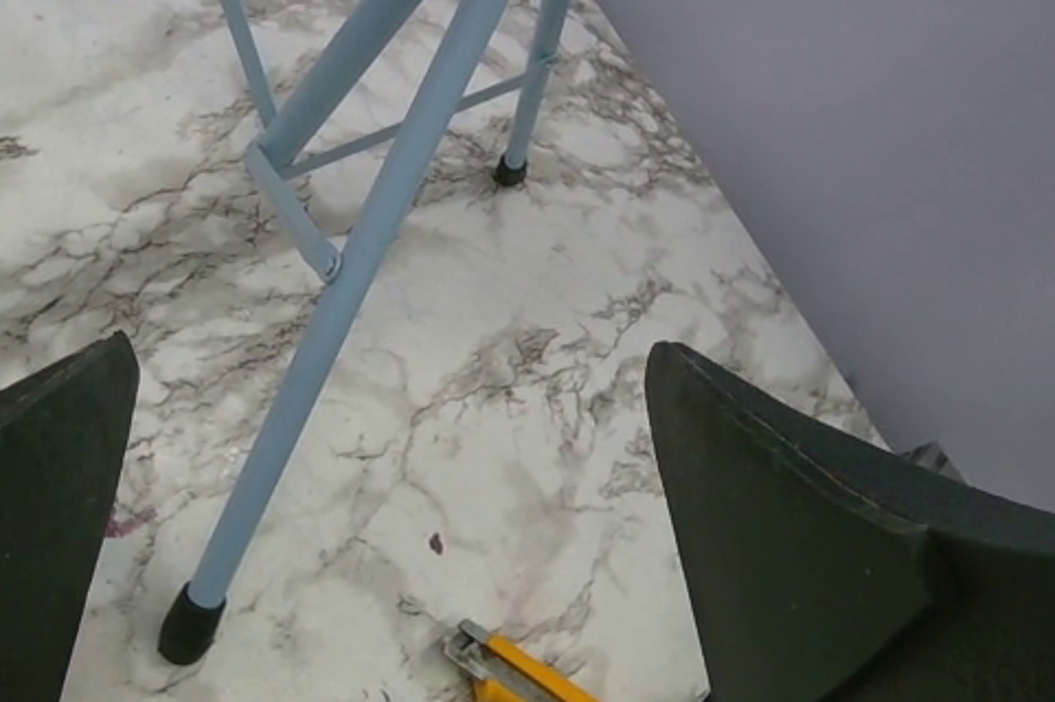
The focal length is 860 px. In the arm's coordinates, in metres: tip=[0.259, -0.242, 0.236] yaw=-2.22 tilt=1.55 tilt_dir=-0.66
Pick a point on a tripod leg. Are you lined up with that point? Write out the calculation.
Tripod leg: at (194, 619)
Going straight down, the gripper lands at: (47, 643)
Offset right in the image ~ 0.041 m
Offset up in the image ~ 0.009 m
Image right, in the arm's axes = (cos(yaw), sin(yaw)) = (cos(-2.22), sin(-2.22)) = (-0.605, -0.797)
Image up, in the arm's axes = (-sin(yaw), cos(yaw)) = (0.797, -0.605)
Move = offset right * image right + offset up * image up = 0.041 * (-0.605, -0.797) + 0.009 * (0.797, -0.605) = (-0.018, -0.038) m
Target = tip + move = (0.259, -0.242) + (-0.018, -0.038) = (0.241, -0.280) m
Distance to move = sqrt((-0.018)**2 + (-0.038)**2) = 0.042 m
Lined up (within 0.02 m)? 0.042 >= 0.02, so no
